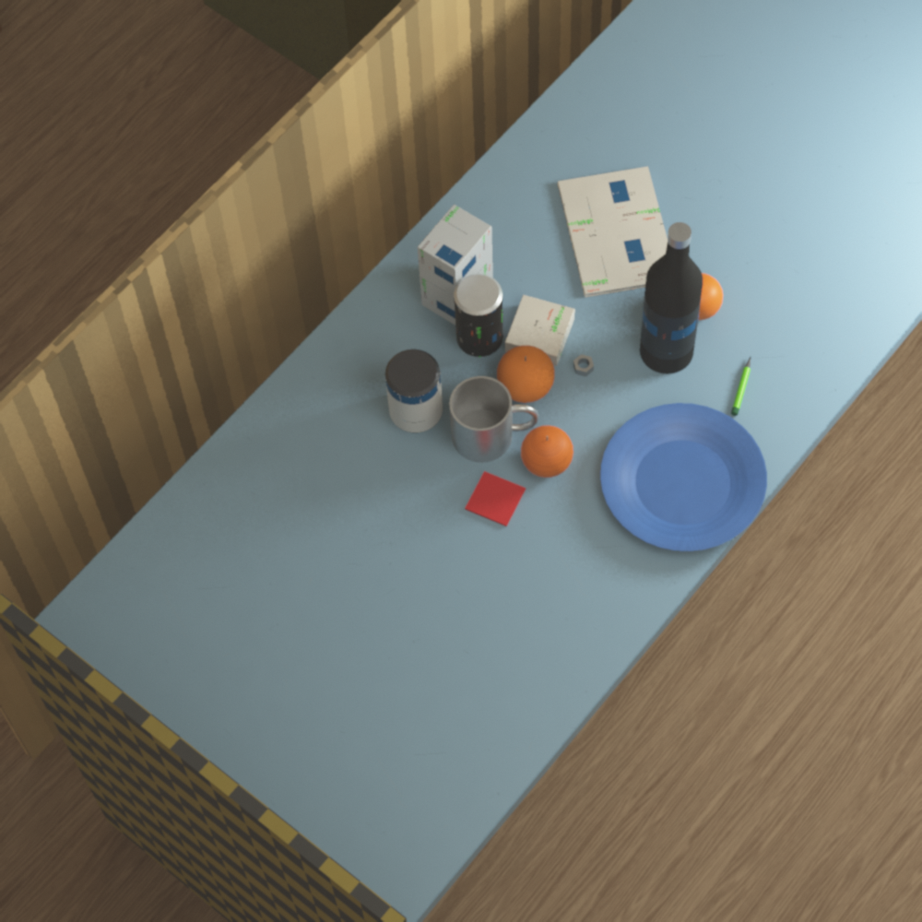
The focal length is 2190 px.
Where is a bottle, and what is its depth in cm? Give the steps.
Position in the image: (671, 305)
Edges: (644, 294), (699, 301)
Span in the image = √((699 − 644)² + (301 − 294)²) = 55 px
Physical span ≈ 7.3 cm
Depth = focal length × physical span / span in the image = 2190 × 7.3 / 55 = 290.7 cm
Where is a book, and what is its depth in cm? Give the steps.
Position in the image: (613, 229)
Edges: (572, 241), (661, 219)
Span in the image = √((661 − 572)² + (241 − 219)²) = 92 px
Physical span ≈ 13.4 cm
Depth = focal length × physical span / span in the image = 2190 × 13.4 / 92 = 319.0 cm
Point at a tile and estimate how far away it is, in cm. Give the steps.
Position in the image: (495, 499)
Edges: (473, 489), (515, 507)
Span in the image = √((515 − 473)² + (507 − 489)²) = 46 px
Physical span ≈ 6.2 cm
Depth = focal length × physical span / span in the image = 2190 × 6.2 / 46 = 295.2 cm
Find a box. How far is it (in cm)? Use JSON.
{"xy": [453, 258], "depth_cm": 297.7}
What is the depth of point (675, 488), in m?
2.973
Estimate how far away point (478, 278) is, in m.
2.996
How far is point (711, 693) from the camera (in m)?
3.666
